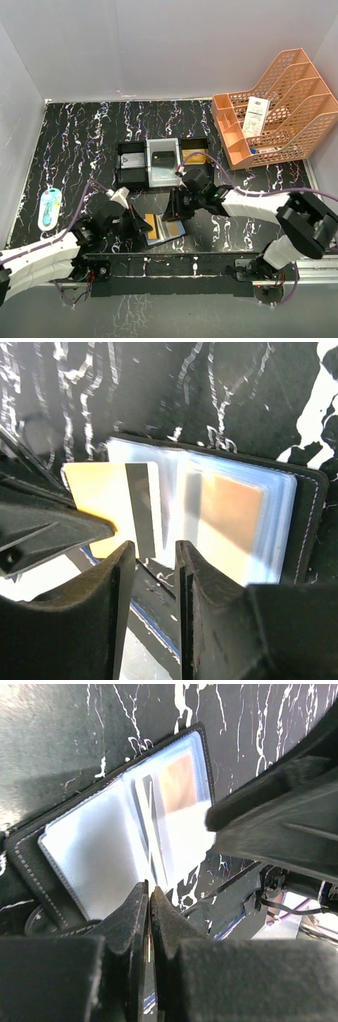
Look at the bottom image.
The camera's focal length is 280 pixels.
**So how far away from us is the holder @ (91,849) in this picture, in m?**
It's roughly 0.152 m from the lens.

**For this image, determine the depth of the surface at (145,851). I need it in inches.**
Its depth is about 7.3 in.

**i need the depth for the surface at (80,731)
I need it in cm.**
Roughly 13.6 cm from the viewpoint.

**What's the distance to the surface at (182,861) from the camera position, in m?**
It's 0.218 m away.

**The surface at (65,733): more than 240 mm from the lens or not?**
No

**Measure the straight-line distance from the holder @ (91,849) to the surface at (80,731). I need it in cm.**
Straight line: 6.2 cm.

